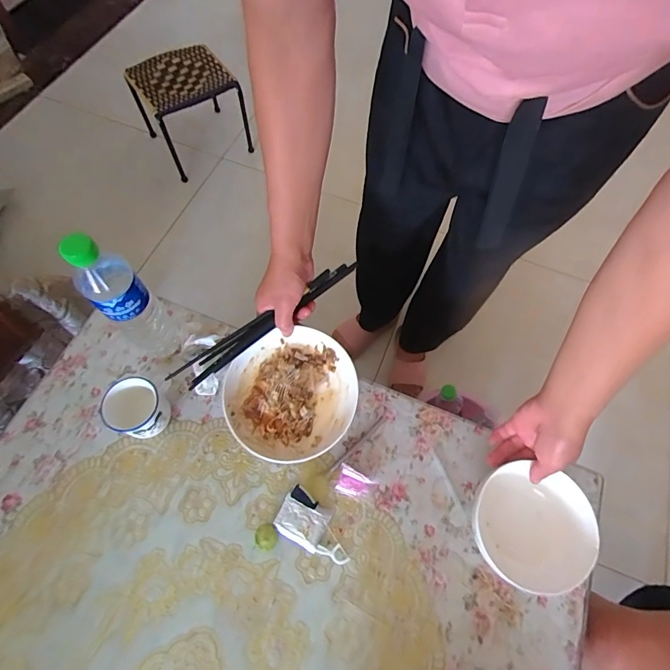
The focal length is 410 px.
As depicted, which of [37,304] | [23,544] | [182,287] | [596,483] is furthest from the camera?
[182,287]

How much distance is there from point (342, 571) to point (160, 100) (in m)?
1.42

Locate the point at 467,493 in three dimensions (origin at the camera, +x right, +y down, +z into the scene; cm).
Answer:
(18.2, 21.7, 55.6)

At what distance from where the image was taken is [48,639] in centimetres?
46.6

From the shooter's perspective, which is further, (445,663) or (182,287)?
(182,287)

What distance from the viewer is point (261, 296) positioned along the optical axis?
0.52 meters

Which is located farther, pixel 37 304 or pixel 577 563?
pixel 37 304

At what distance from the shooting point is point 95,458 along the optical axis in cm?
55.9

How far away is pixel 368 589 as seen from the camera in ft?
1.65

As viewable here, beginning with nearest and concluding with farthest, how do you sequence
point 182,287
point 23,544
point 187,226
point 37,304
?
1. point 23,544
2. point 37,304
3. point 182,287
4. point 187,226

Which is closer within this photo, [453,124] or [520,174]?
[520,174]

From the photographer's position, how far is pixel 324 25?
14.46 inches

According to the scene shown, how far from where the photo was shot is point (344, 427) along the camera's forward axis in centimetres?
50.4

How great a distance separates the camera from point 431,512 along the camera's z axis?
546 mm

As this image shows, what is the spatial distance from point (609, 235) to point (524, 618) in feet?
2.48

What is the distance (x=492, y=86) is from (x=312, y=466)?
1.585 feet

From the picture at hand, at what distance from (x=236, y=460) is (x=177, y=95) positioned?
4.128ft

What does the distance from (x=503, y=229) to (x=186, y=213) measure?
121.5 centimetres

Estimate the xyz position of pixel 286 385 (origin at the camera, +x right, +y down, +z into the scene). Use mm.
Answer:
(-62, 66, 525)

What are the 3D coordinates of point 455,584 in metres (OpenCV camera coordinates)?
(0.151, 0.315, 0.511)

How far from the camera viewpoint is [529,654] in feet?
1.58

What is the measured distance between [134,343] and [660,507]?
1.33 meters

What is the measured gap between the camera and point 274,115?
40.5 centimetres
